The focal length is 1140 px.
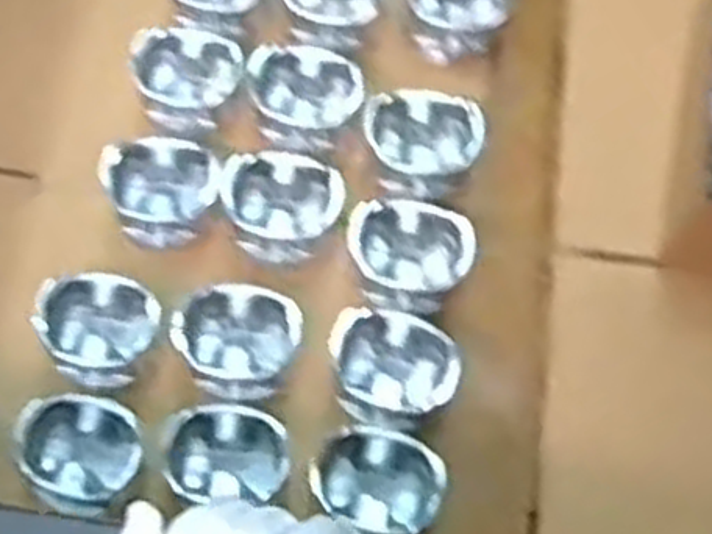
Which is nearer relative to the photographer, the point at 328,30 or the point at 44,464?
the point at 44,464

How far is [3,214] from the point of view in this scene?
0.80m

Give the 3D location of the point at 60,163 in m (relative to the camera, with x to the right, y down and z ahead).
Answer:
(-0.215, -0.076, 0.814)

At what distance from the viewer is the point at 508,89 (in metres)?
0.84

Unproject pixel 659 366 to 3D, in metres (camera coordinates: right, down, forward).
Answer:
(0.183, 0.060, 0.722)

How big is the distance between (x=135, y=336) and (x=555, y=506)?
0.28 metres

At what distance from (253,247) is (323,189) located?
62 mm

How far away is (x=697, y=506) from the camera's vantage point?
0.69 meters

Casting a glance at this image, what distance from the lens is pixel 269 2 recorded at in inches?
33.42

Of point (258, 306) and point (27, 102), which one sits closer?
point (258, 306)

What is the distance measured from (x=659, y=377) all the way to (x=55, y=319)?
0.38 metres

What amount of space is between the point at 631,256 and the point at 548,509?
0.555ft

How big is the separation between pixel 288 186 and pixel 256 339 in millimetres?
108

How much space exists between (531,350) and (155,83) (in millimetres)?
319

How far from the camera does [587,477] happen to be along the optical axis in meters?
0.69

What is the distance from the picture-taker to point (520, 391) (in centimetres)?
75.3

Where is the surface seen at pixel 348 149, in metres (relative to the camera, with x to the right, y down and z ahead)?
(-0.005, -0.082, 0.796)

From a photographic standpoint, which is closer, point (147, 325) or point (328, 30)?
point (147, 325)

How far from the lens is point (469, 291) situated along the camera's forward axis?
2.566ft

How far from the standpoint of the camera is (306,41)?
0.84 m

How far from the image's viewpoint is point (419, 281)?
2.440 ft
